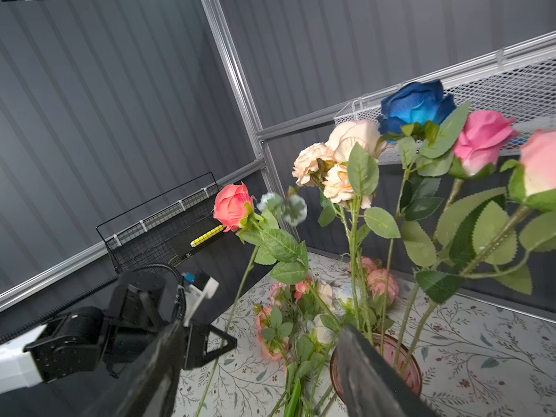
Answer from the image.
The stem at pixel (524,210) sits two hundred twenty-eight millimetres from the gripper's fingertips.
The TCP, moving up or down in the tool frame to center on the salmon-pink rose at pixel (487,132), needs to go forty-seven millimetres up.
Relative to the jaws, the side-to-side position of the salmon-pink rose at pixel (487,132) is two hundred one millimetres to the right.
For the fingertips to be even with the salmon-pink rose at pixel (487,132), the arm must advance one hundred forty-four millimetres.
